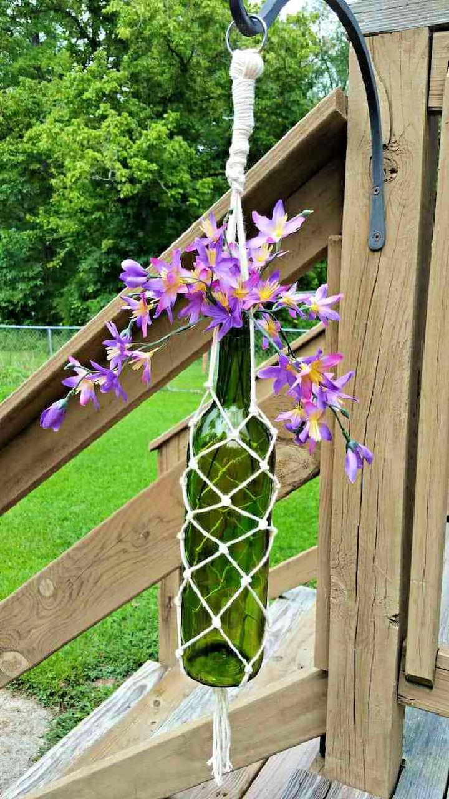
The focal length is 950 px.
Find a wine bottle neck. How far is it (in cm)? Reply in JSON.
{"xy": [235, 368], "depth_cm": 79.6}
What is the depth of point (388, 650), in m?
0.949
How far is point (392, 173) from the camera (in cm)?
90.3
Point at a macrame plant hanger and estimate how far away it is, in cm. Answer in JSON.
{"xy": [236, 233], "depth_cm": 78.6}
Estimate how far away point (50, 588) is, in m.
1.077
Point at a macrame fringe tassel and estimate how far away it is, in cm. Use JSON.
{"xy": [221, 736], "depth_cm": 81.2}
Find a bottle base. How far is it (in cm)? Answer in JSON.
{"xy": [216, 665], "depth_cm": 81.9}
